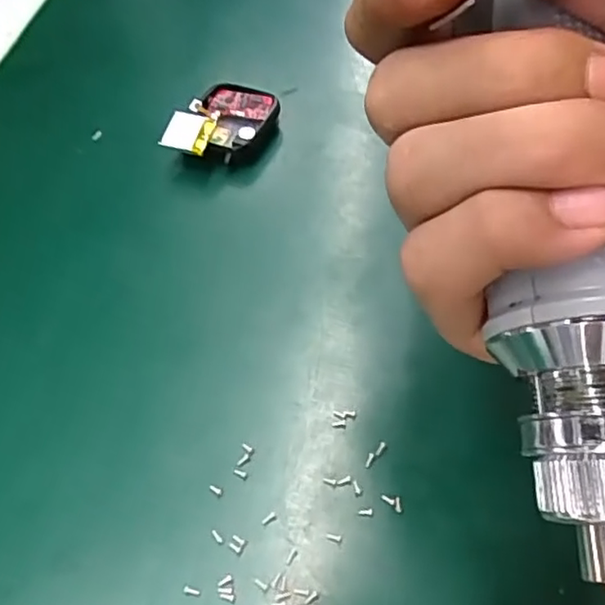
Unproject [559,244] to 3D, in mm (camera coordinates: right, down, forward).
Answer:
(43, -10, 105)

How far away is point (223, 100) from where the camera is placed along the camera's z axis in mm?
299

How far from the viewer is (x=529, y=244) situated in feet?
0.348

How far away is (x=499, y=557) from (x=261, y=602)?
69mm

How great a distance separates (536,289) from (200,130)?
0.650ft

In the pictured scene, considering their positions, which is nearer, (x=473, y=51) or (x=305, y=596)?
(x=473, y=51)

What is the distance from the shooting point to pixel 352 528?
18.6 centimetres

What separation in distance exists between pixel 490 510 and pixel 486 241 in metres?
0.110

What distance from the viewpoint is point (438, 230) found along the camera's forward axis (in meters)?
0.117

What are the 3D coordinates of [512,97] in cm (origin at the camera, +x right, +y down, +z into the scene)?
(3.6, -3.5, 10.9)

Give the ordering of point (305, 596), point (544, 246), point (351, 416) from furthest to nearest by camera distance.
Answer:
point (351, 416) > point (305, 596) > point (544, 246)

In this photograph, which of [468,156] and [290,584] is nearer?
[468,156]

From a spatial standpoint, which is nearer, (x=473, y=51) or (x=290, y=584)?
(x=473, y=51)

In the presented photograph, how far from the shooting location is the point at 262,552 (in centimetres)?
18.3

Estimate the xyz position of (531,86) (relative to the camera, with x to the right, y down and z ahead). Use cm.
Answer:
(3.9, -3.7, 10.7)

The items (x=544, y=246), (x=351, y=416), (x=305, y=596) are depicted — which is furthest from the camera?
(x=351, y=416)

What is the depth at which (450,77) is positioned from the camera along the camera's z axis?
115mm

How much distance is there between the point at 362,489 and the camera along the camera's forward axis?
0.193 metres

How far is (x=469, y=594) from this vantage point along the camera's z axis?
17.4 cm

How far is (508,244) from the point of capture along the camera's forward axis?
10.7 centimetres

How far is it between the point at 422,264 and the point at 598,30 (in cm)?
5.6

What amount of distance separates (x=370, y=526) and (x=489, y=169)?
0.390ft
